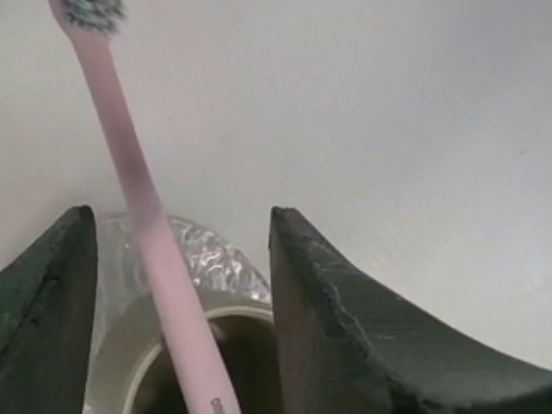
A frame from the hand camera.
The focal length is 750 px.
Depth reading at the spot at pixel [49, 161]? roughly 9.5 in
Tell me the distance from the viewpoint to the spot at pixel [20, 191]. roughly 9.4 in
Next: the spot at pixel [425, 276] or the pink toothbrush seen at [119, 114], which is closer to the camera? the pink toothbrush seen at [119, 114]
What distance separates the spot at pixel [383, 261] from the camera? roughly 11.9 in
